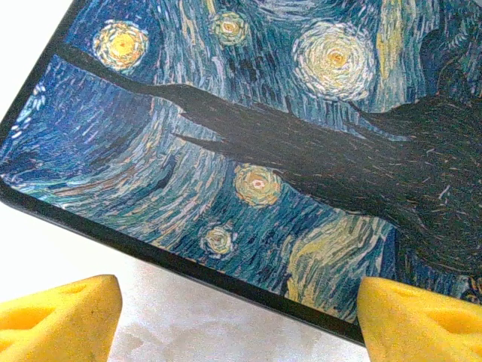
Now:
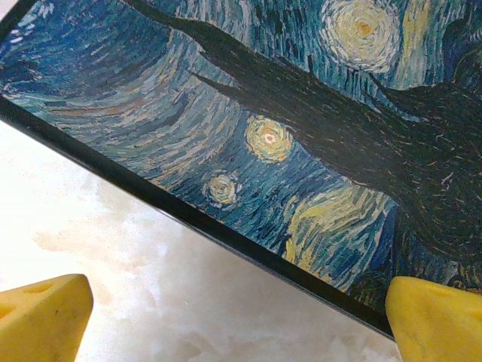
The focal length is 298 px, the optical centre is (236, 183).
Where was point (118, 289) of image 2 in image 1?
hidden
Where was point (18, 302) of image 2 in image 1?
on the gripper
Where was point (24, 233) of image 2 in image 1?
out of view
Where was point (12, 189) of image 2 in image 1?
out of view
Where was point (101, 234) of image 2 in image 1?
[44, 243]
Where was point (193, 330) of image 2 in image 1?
[144, 327]
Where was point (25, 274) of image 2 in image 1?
out of view
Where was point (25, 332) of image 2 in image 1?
on the gripper
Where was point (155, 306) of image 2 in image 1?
hidden
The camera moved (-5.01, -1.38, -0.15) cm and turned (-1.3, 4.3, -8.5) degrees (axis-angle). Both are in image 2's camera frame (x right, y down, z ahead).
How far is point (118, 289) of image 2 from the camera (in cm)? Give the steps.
Match in image 1: hidden, so can't triangulate
Depth ≈ 15.4 cm
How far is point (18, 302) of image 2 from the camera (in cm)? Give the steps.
Match in image 1: it moves with the camera, so can't triangulate
Depth ≈ 7.2 cm
